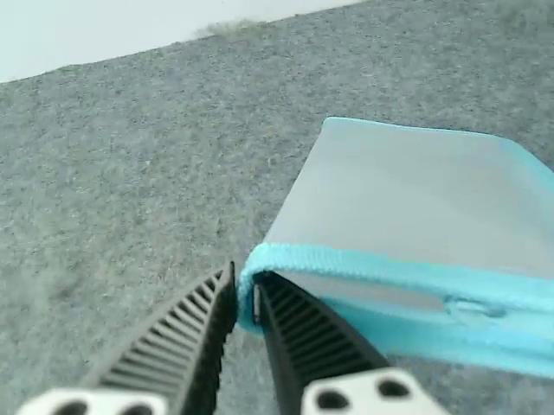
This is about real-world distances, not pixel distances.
Calculate the distance from the point at x=397, y=192 to the point at x=433, y=100. No need to be exact. 0.11 m
At what distance from the camera does the point at x=273, y=179 appear? No need to be exact. 0.26 m
Compare the depth of the point at x=512, y=190 and the point at x=291, y=297; which is closer to the camera? the point at x=291, y=297
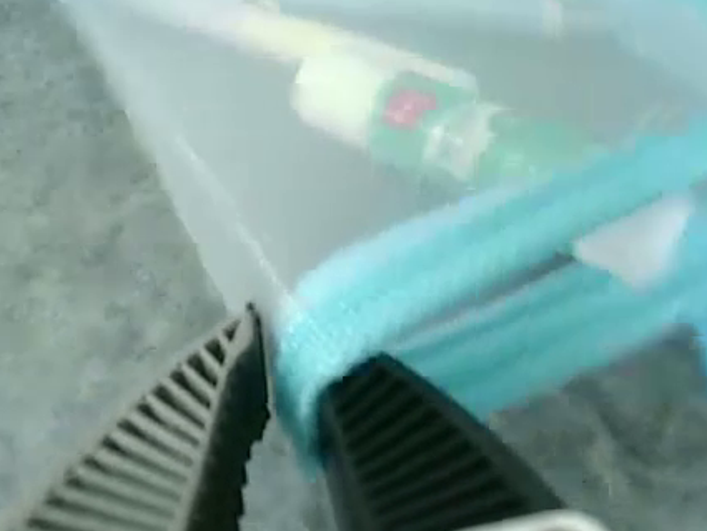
Calculate the distance from the point at x=393, y=112 to the point at x=521, y=243. No need to be exact. 0.07 m
At what distance from the camera does the point at x=521, y=243 appear? No need to be exact. 0.12 m
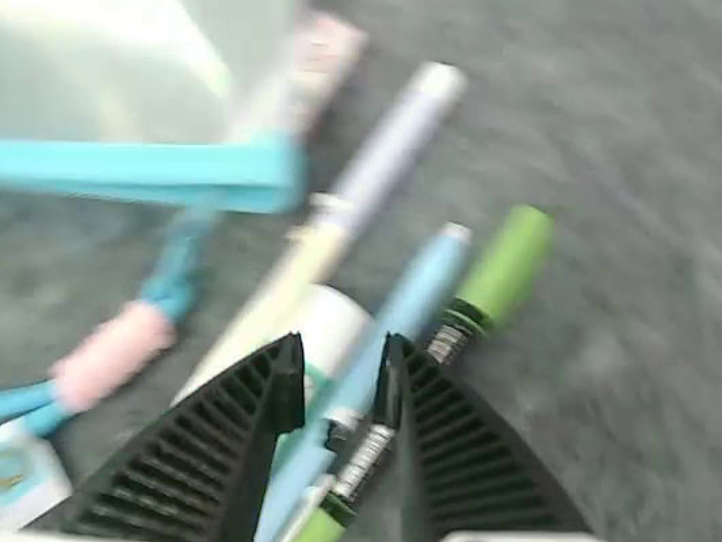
Calculate the distance from the point at x=573, y=496 to the point at x=320, y=344. No need to be exact. 0.09 m
At what distance from the camera does the point at x=573, y=496 appear? No need to be exact. 0.19 m
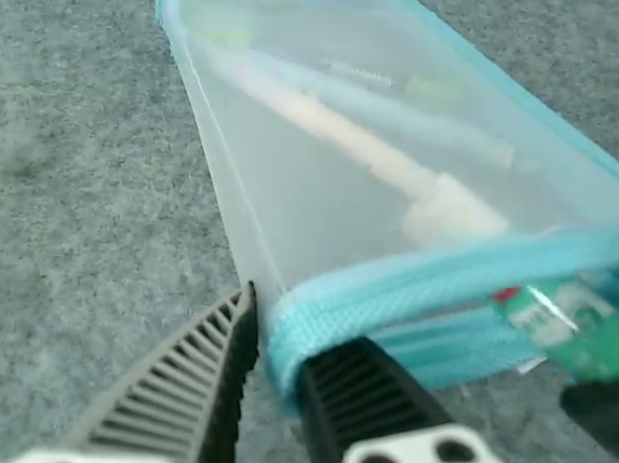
Calculate the distance from the point at x=352, y=50 to the point at x=104, y=166. No need to be exact. 0.13 m
At what distance from the camera does the point at x=122, y=140 appear? No need to be exact. 0.21 m
